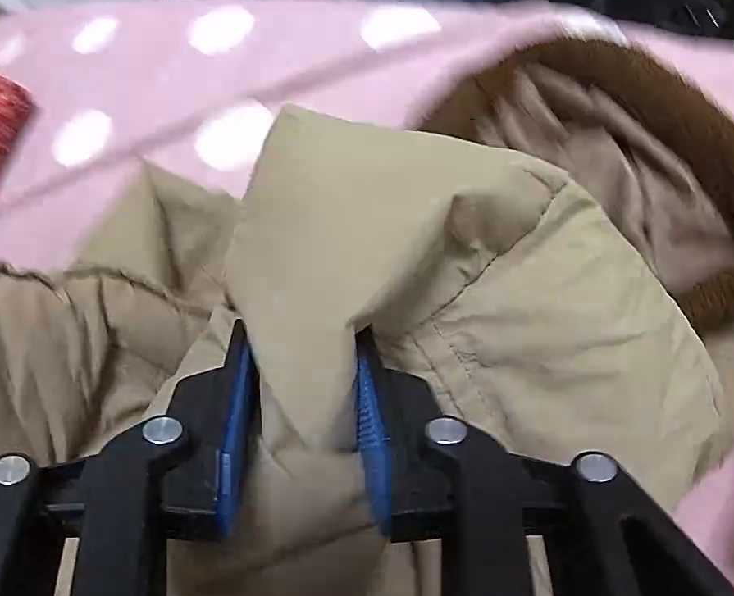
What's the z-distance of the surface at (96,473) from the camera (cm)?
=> Around 6.8cm
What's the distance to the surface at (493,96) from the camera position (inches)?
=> Around 12.7in
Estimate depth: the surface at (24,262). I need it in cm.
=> Around 43.6cm
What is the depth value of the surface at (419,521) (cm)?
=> Around 7.4cm
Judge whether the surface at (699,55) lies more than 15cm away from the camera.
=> Yes
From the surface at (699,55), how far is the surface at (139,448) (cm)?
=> Around 52.1cm
